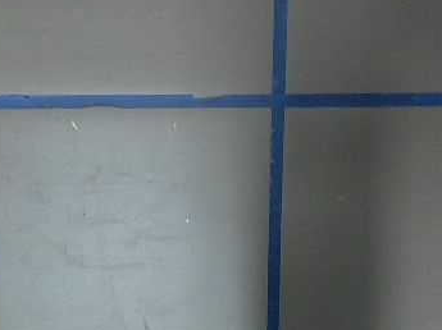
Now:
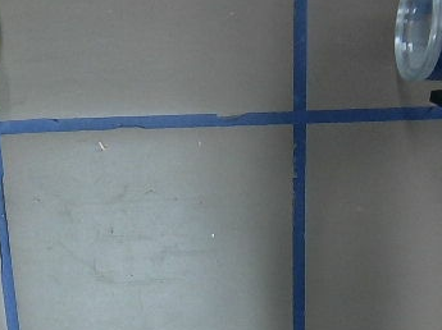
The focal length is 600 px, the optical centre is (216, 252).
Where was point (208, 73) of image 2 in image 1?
[185, 52]
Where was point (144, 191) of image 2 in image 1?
[117, 173]
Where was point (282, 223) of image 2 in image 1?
[258, 209]
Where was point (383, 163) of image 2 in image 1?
[364, 150]
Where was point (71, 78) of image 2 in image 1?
[43, 54]
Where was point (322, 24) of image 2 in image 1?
[304, 5]
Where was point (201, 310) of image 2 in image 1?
[174, 296]
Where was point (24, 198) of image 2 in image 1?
out of view
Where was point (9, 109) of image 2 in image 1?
out of view
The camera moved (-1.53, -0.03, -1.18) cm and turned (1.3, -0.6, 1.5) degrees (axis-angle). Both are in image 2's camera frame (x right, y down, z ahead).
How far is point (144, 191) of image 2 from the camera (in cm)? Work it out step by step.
In image 1: (117, 173)
Lens distortion: small
With the camera's turn undone = (117, 173) rotated by (-1.3, 0.6, -1.5) degrees = (122, 189)
Parallax in x = 122 − 144 = -22 px
Pixels from centre = 122 − 216 = -94 px
Depth = (focal length × move right − pixels from centre × move ahead) ÷ parallax = (600 × (-1.53) − (-94) × (-1.18)) ÷ (-22) = (-918 − 110.92) ÷ (-22) = -1028.92 ÷ (-22) = 46.8 cm
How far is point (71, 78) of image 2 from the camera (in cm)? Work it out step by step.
In image 1: (43, 54)
Lens distortion: small
With the camera's turn undone = (43, 54) rotated by (-1.3, 0.6, -1.5) degrees = (46, 74)
Parallax in x = 46 − 71 = -25 px
Pixels from centre = 46 − 216 = -170 px
Depth = (focal length × move right − pixels from centre × move ahead) ÷ parallax = (600 × (-1.53) − (-170) × (-1.18)) ÷ (-25) = (-918 − 200.6) ÷ (-25) = -1118.6 ÷ (-25) = 44.7 cm
